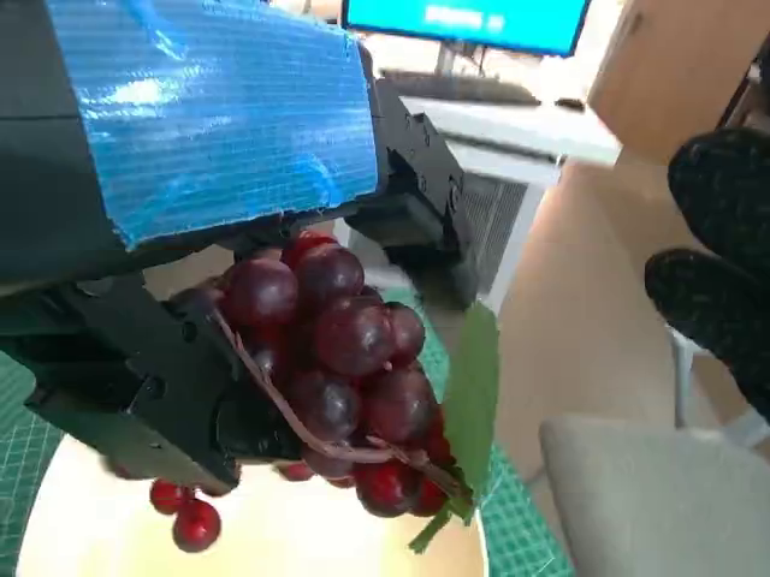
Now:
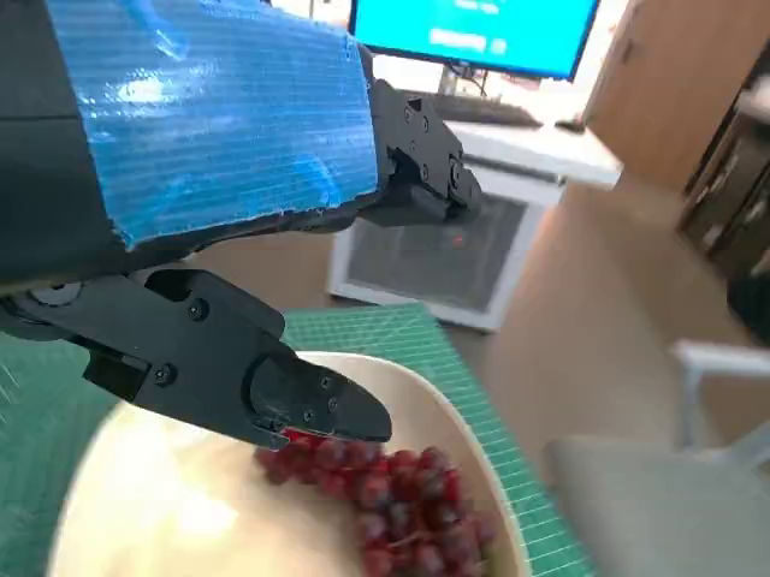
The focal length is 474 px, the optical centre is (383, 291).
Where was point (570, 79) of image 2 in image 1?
[570, 56]
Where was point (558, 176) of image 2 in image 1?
[558, 155]
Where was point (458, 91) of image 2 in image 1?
[456, 71]
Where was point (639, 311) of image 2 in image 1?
[641, 292]
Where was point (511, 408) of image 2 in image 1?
[511, 389]
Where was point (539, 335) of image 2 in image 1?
[540, 317]
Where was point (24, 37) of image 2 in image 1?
on the gripper
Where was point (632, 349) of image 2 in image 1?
[633, 330]
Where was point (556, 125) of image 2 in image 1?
[556, 103]
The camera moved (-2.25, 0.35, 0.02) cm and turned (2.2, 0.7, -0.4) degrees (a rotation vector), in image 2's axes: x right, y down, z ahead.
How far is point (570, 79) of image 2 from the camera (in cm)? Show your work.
In image 1: (570, 56)
Lens distortion: small
With the camera's turn undone = (570, 56) rotated by (-2.2, -0.7, 0.4) degrees = (562, 81)
Shift in x = 562 − 570 = -8 px, too small to triangulate
Estimated depth ≈ 124.9 cm
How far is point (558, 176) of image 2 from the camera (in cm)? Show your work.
In image 1: (558, 155)
Lens distortion: small
With the camera's turn undone = (558, 155) rotated by (-2.2, -0.7, 0.4) degrees = (551, 176)
Shift in x = 551 − 558 = -7 px, too small to triangulate
Estimated depth ≈ 120.4 cm
